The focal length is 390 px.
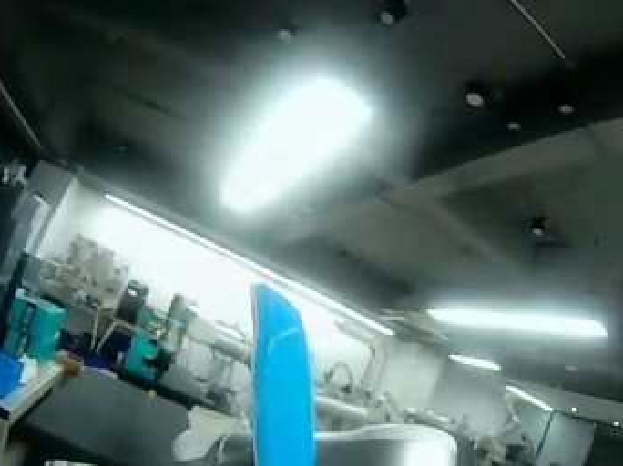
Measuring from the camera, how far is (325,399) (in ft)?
5.353

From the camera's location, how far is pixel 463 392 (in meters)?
4.973

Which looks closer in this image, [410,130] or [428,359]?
[410,130]

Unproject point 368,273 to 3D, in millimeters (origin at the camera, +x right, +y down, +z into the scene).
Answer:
(794, 556, 5266)

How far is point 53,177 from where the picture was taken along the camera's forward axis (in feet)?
14.671

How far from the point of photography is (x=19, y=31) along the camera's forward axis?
2253 millimetres

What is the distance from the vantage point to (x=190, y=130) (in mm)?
3639

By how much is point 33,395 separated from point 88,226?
4.105m

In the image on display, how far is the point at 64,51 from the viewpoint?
9.189 feet

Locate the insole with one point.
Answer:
(279,457)

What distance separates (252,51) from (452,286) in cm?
353.8

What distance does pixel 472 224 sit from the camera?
294.5 centimetres

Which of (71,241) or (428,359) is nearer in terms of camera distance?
(71,241)

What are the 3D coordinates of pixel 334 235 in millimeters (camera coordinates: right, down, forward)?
(275, 31, 4655)

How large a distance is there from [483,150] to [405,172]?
806 millimetres

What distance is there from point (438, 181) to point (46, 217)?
4778 millimetres

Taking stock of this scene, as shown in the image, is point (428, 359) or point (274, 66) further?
point (428, 359)

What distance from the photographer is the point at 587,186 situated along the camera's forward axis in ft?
6.742
